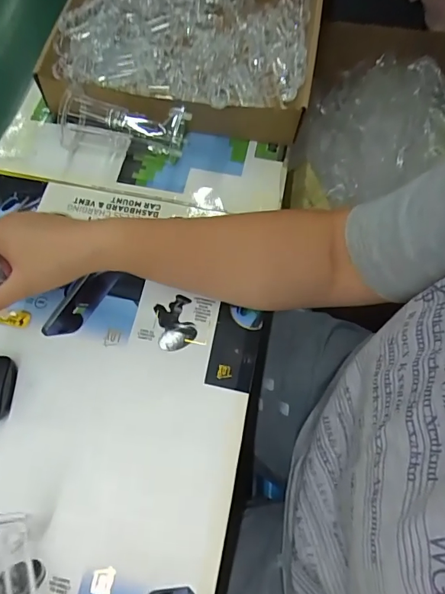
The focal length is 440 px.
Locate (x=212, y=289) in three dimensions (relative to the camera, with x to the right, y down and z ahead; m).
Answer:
(-0.011, -0.007, 0.390)

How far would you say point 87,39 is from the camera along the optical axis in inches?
19.13

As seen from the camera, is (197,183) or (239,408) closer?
(239,408)

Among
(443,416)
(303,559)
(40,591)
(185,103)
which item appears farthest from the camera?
(185,103)

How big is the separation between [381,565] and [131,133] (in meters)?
0.427

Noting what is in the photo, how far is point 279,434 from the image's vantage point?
559 mm

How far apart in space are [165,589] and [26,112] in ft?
1.683

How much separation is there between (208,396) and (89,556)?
0.153 metres

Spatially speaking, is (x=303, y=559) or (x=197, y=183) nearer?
(x=303, y=559)

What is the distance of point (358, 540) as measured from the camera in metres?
0.296

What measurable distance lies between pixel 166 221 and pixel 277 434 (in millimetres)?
319

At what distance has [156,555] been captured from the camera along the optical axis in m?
0.338

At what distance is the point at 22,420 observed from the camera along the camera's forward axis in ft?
1.204

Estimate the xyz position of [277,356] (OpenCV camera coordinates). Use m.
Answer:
(0.064, 0.071, 0.546)

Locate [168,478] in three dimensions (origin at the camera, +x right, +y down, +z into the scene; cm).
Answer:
(-4.6, 14.9, 36.2)

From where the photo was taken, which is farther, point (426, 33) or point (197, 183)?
point (426, 33)

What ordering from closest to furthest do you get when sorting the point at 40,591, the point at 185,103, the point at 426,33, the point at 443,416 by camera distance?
the point at 443,416 → the point at 40,591 → the point at 185,103 → the point at 426,33

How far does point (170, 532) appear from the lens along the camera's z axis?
0.346 m

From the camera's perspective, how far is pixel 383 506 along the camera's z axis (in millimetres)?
284

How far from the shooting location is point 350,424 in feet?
1.238

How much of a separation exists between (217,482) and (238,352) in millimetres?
111

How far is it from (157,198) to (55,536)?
32.9 centimetres

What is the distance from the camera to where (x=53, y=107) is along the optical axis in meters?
0.499
